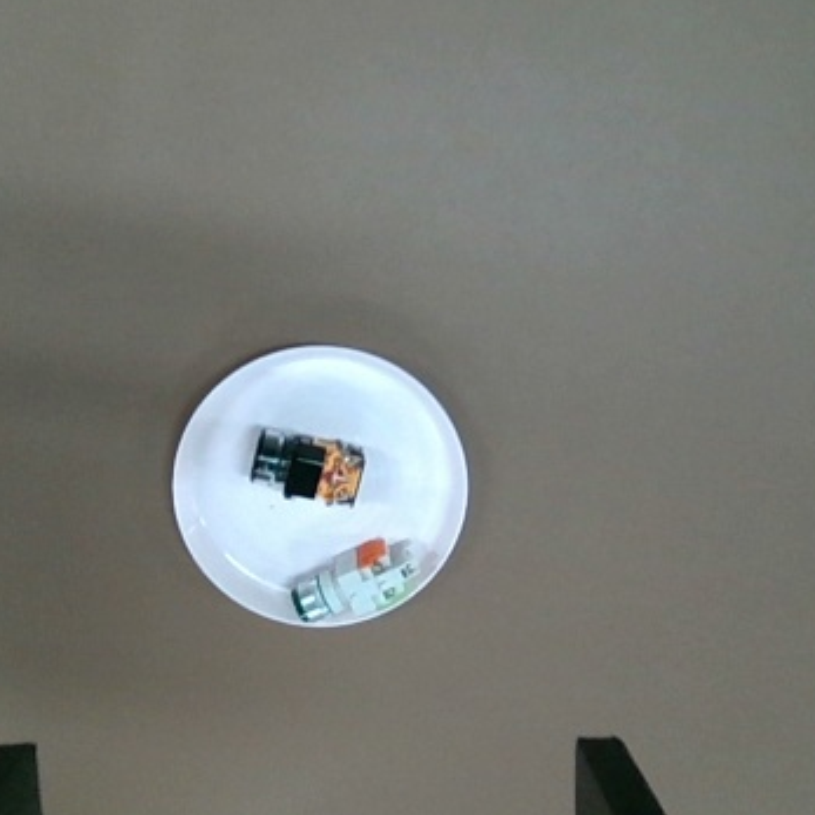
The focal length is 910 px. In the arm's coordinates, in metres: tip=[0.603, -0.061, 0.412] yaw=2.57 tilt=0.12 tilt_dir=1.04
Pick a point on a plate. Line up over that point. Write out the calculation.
Plate: at (400, 438)
Going straight down, the gripper lands at: (338, 369)
Offset right in the image ≈ 0.039 m
Offset up in the image ≈ -0.045 m
Image right, in the arm's axes = (cos(yaw), sin(yaw)) = (cos(2.57), sin(2.57)) = (-0.841, 0.541)
Image up, in the arm's axes = (-sin(yaw), cos(yaw)) = (-0.541, -0.841)
Move = offset right * image right + offset up * image up = 0.039 * (-0.841, 0.541) + (-0.045) * (-0.541, -0.841) = (-0.008, 0.059) m
Target = tip + move = (0.603, -0.061) + (-0.008, 0.059) = (0.595, -0.002) m
Length of the move = sqrt((-0.008)^2 + 0.059^2) = 0.060 m
Lined up before the move (within 0.02 m)? 0.060 >= 0.02, so no
